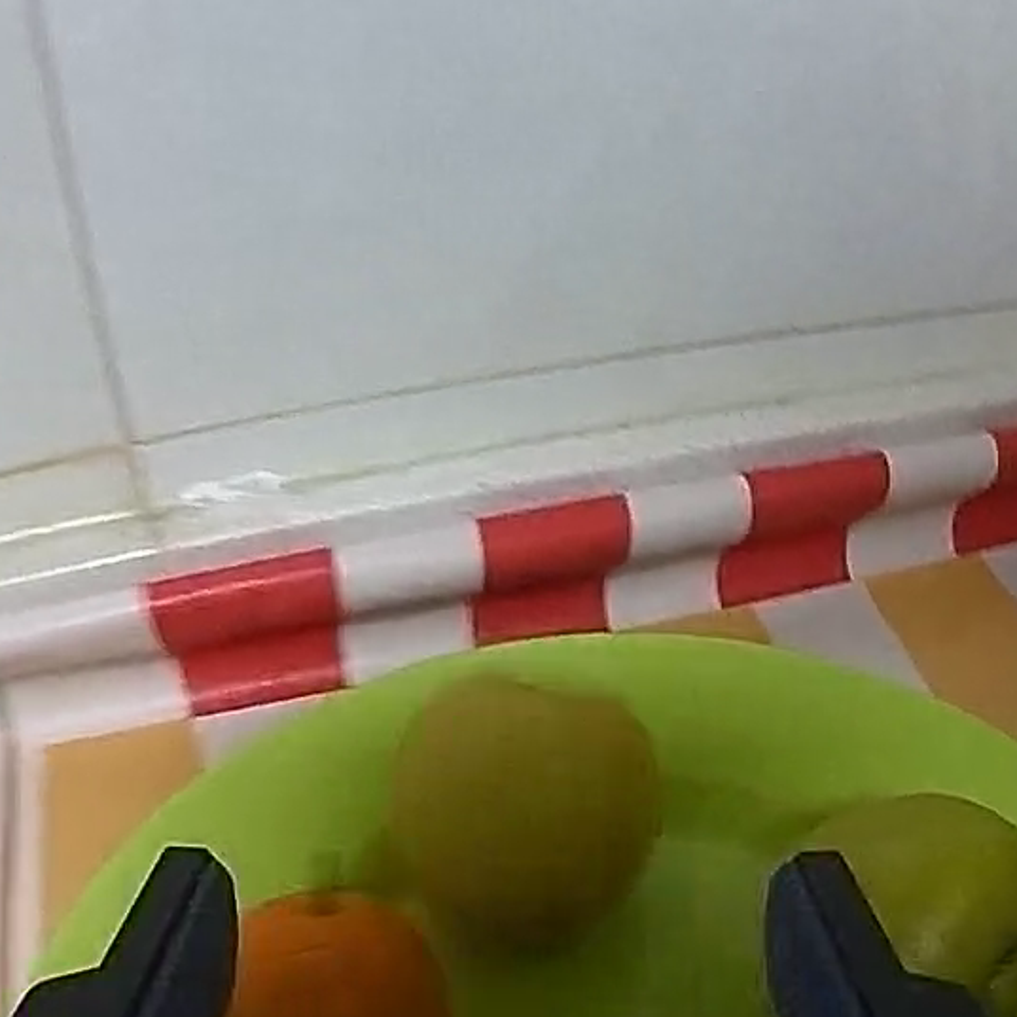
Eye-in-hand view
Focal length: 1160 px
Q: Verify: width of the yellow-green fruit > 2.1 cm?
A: yes
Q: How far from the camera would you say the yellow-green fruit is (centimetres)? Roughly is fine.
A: 20 cm
